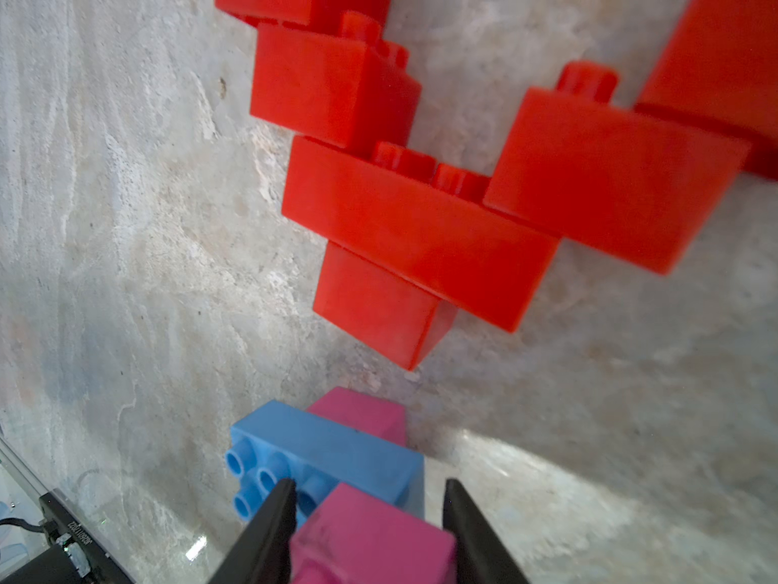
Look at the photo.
- If a grayscale depth render shows close things white and distant things black, which would be whiter, the blue brick at pixel (286,443) or the pink brick at pixel (370,556)?
(A) the blue brick
(B) the pink brick
- B
- Suppose the image is mirrored top-to-bottom; is the pink brick at pixel (370,556) then positioned lower in it than the red lego at pixel (336,89)?
(A) no
(B) yes
- A
